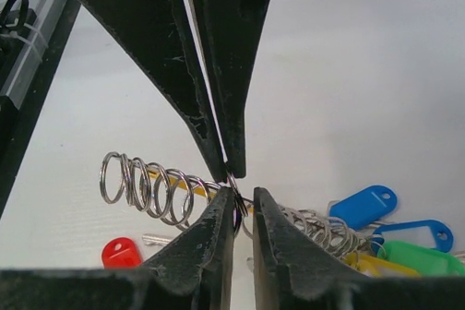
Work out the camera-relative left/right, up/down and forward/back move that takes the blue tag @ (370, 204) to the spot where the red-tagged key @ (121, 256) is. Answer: 16.1 centimeters left, 3.3 centimeters down, 0.3 centimeters back.
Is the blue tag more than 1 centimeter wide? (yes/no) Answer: Yes.
